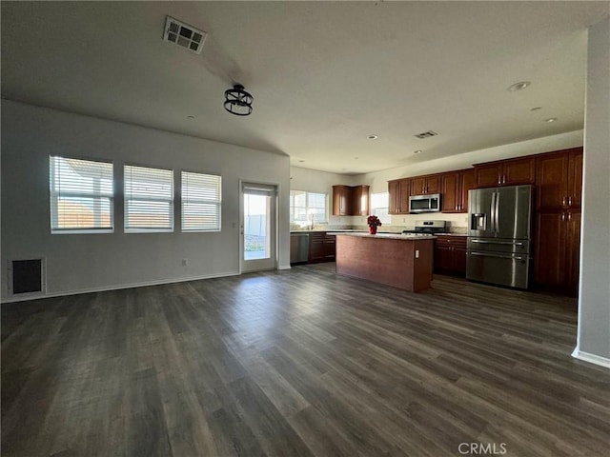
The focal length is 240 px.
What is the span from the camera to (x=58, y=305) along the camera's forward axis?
134 inches

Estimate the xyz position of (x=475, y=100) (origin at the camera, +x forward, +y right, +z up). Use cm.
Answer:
(327, 228, 171)

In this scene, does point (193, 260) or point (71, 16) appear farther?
point (193, 260)

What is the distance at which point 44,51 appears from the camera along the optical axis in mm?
2408

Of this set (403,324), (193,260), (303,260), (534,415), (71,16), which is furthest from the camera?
(303,260)

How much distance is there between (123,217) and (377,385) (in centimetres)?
464

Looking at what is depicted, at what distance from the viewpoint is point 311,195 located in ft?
26.0

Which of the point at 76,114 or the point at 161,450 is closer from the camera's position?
the point at 161,450

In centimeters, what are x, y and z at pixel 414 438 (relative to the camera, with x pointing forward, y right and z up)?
(134, 60, -116)

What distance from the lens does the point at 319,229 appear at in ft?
26.1

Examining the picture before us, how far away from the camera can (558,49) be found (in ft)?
7.59

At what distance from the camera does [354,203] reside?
331 inches

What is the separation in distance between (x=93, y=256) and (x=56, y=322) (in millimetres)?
1469

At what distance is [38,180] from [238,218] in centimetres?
313

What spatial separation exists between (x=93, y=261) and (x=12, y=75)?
8.56 feet

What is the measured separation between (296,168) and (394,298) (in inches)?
197

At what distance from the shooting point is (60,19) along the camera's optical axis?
2023 mm

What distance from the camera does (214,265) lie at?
5199 millimetres

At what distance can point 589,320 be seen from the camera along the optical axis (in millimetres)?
2119

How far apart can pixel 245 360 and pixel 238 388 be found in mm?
359

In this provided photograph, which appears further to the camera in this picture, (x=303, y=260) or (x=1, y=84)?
(x=303, y=260)

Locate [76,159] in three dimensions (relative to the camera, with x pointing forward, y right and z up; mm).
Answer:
(3916, -3661, 1108)

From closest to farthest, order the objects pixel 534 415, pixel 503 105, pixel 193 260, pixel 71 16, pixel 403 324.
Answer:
pixel 534 415 < pixel 71 16 < pixel 403 324 < pixel 503 105 < pixel 193 260
